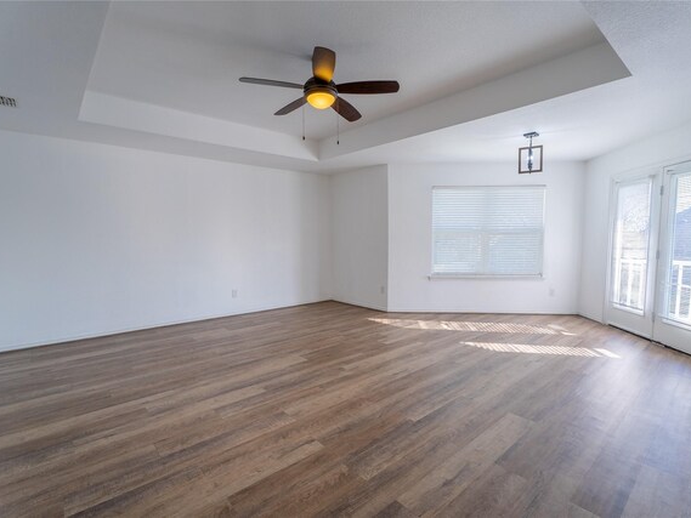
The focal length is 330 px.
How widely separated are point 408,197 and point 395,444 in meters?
4.15

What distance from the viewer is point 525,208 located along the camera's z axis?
5256mm

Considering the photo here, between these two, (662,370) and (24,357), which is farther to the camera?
(24,357)

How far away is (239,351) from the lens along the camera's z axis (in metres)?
3.84

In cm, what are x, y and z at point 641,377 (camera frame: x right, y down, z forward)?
(270, 108, 294)

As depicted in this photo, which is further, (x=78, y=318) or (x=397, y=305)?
(x=397, y=305)

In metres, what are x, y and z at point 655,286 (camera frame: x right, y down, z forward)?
(3.70, 0.33, 3.85)

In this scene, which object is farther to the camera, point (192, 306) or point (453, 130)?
point (192, 306)

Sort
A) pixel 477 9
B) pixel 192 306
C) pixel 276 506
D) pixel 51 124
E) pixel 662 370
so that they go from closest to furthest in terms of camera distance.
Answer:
pixel 276 506, pixel 477 9, pixel 662 370, pixel 51 124, pixel 192 306

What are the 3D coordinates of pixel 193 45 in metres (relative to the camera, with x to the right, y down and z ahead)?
(-1.20, -1.70, 2.71)

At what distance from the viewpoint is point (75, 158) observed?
422cm

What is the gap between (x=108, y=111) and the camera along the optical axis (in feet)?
11.9

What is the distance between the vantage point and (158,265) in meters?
4.86

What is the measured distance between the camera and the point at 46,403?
2732 mm

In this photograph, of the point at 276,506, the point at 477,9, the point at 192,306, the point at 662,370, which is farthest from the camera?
the point at 192,306

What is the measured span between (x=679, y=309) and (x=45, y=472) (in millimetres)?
5675

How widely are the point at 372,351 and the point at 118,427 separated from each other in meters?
2.32

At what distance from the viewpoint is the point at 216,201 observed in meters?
5.33

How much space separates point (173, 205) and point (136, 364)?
238cm

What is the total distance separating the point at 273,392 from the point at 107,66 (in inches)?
127

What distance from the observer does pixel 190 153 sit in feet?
15.8

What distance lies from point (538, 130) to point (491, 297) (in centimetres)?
272

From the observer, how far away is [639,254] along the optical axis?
162 inches
